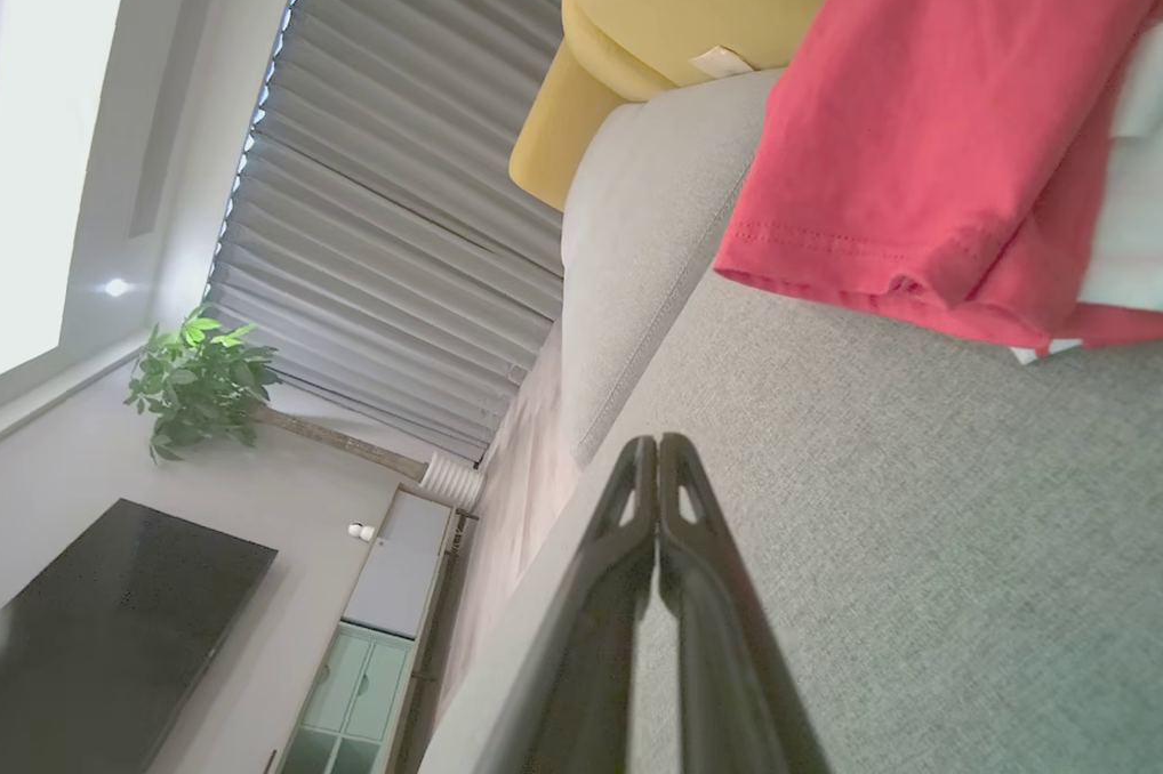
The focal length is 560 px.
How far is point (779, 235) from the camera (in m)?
0.191
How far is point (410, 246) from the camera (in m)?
3.648
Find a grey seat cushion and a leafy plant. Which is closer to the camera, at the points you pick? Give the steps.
Grey seat cushion: pixel (654, 264), depth ~ 67.5 cm
Leafy plant: pixel (201, 372), depth ~ 298.1 cm
Compare the depths: 67.5 < 298.1
Answer: grey seat cushion
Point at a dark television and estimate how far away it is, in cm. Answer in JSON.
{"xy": [59, 695], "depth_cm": 180.8}
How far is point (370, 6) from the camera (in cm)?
305.7
